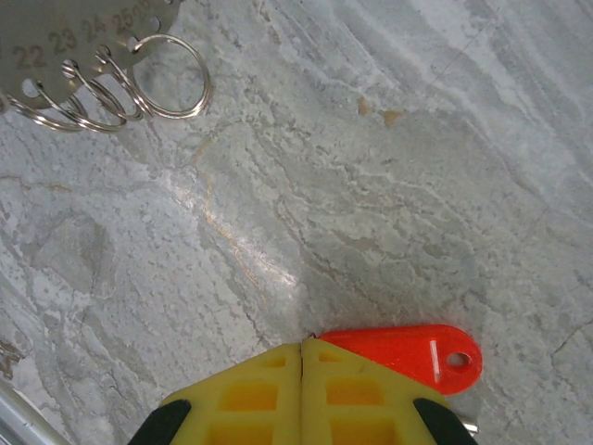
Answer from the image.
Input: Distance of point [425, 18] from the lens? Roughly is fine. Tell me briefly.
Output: Point [425, 18] sits about 89 millimeters away.
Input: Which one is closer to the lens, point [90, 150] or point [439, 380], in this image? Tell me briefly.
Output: Point [439, 380].
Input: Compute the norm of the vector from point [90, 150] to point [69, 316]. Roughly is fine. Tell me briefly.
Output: That's roughly 63 millimeters.
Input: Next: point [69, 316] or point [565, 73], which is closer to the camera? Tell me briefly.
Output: Point [565, 73] is closest.
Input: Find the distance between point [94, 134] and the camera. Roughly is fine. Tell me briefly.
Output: I'd estimate 118 millimeters.
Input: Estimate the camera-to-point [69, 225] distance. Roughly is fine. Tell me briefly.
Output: It's 126 millimeters away.
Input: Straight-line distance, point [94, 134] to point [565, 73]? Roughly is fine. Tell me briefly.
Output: Estimated: 134 millimeters.
